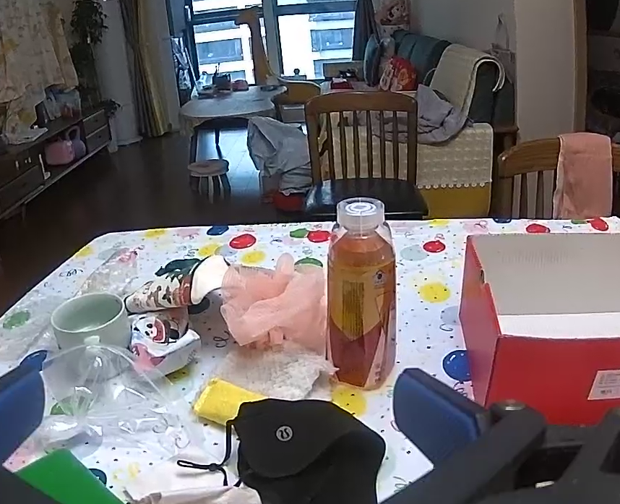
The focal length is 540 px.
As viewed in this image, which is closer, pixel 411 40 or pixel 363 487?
pixel 363 487

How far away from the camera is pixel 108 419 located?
0.50 metres

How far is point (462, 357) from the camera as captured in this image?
0.57 m

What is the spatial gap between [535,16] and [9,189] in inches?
120.98

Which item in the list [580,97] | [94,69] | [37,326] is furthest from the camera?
[94,69]

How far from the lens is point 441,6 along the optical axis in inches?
128.93

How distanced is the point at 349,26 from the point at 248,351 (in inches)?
190.24

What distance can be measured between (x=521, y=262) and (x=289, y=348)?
28.8cm

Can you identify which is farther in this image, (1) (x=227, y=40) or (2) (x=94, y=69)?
(1) (x=227, y=40)

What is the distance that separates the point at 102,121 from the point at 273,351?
4.38 m

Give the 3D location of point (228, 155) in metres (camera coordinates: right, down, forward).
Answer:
(-0.615, -0.743, 4.058)

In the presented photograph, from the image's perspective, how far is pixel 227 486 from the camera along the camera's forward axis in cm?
41.6

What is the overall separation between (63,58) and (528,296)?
4.37 m

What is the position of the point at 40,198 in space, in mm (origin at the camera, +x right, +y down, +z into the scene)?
(-1938, -391, 3538)

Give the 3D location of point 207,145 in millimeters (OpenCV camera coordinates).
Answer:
(-762, -805, 3972)

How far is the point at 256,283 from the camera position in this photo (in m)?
0.56

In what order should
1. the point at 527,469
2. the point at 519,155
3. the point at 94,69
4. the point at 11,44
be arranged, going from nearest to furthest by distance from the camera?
the point at 527,469 < the point at 519,155 < the point at 11,44 < the point at 94,69

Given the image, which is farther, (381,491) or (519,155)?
(519,155)

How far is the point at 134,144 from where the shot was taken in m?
4.76

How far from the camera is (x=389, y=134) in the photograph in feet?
6.89

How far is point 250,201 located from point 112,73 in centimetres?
239.9

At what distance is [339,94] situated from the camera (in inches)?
81.06

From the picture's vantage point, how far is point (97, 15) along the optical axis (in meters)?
4.21
